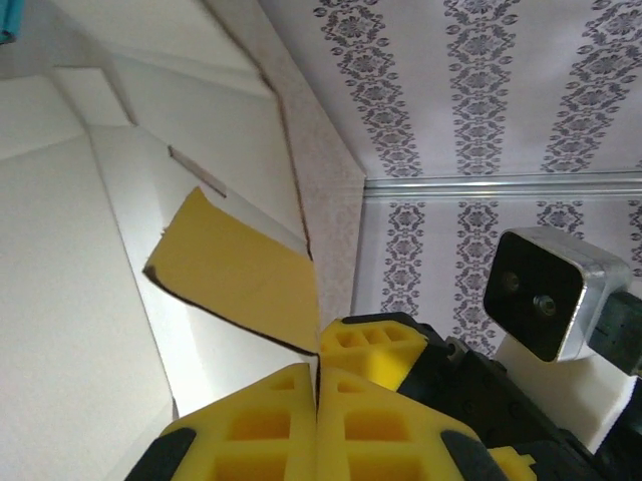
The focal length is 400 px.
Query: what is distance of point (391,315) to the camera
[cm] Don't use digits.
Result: nineteen centimetres
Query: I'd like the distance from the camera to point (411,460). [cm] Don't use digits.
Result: six centimetres
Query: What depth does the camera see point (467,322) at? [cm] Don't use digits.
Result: sixty-nine centimetres
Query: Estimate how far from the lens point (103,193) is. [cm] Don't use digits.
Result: twenty-three centimetres
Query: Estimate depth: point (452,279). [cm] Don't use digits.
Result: seventy-two centimetres
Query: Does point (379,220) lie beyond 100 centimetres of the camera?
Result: no
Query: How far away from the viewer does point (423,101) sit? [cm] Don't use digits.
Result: fifty-five centimetres
